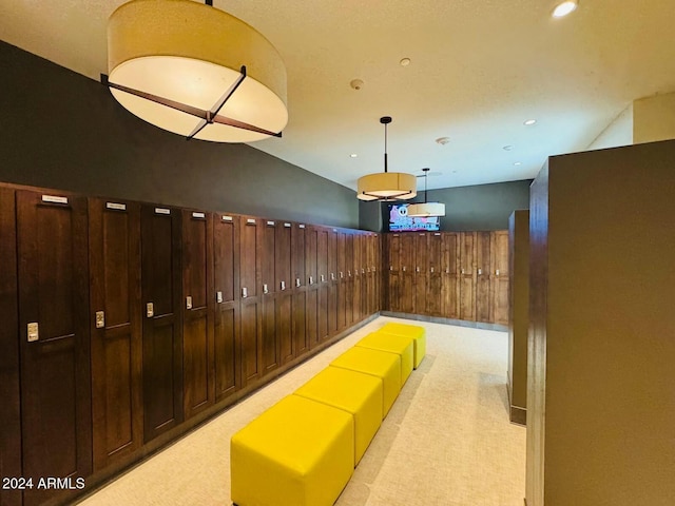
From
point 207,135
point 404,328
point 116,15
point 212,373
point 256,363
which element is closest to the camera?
point 116,15

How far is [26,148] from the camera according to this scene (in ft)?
6.69

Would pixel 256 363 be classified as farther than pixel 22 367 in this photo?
Yes

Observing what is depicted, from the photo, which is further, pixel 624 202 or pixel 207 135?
pixel 207 135

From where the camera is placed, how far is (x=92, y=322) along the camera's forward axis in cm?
198

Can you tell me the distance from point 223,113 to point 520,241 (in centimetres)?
293

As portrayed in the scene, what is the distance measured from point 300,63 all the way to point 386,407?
332 centimetres

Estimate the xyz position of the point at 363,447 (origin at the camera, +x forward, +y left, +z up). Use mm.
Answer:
(2293, -218, -1642)

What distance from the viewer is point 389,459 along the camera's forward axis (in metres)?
2.32

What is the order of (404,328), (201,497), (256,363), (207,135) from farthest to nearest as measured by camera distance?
(404,328) > (256,363) > (201,497) > (207,135)

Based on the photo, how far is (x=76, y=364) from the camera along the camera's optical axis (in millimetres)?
1915

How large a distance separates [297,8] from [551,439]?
2.66 m

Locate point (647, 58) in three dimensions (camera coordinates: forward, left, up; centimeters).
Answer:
(212, -242, 152)

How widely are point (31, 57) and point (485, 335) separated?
7254 millimetres

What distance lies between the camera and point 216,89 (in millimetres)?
1205

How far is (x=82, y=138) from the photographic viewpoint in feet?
7.57

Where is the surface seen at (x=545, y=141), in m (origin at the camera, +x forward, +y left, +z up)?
(3.90, -2.99, 1.60)

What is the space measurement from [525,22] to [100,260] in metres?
3.42

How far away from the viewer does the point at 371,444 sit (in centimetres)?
251

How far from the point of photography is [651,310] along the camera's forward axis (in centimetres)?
105

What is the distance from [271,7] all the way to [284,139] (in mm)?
2094

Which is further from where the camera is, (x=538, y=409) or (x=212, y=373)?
(x=212, y=373)

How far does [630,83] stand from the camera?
2.46 m
